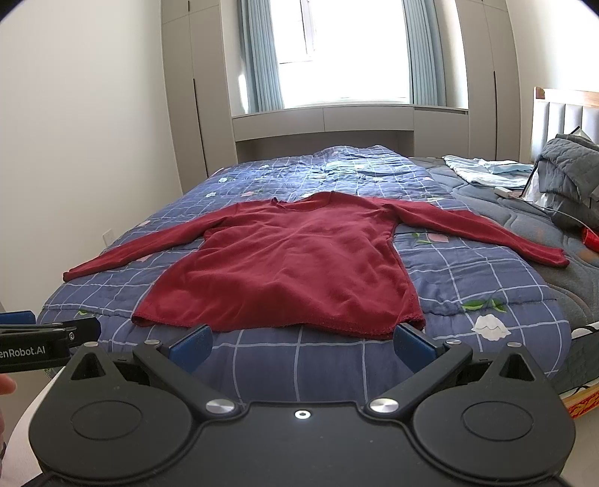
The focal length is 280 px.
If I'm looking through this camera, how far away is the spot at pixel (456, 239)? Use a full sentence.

The spot at pixel (456, 239) sits 18.3 inches from the camera.

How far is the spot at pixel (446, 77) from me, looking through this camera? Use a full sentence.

The distance between the lens and the spot at pixel (446, 77) is 75.0 inches.

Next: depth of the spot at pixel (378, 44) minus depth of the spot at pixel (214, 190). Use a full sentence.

The distance from the camera to the spot at pixel (378, 44) minus the distance to the spot at pixel (214, 190) comes out to 35.6 inches.

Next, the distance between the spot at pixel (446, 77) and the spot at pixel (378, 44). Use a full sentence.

As the crow flies, the spot at pixel (446, 77) to the spot at pixel (378, 44) is 27.2 inches.

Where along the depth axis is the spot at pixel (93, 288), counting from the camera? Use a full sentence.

In this image, the depth of the spot at pixel (93, 288) is roughly 17.4 inches.

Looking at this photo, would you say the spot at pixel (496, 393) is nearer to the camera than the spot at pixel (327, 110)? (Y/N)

Y

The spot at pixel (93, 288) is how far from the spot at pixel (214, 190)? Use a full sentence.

The distance of the spot at pixel (214, 190) from the spot at pixel (93, 288) is about 27.0 inches.

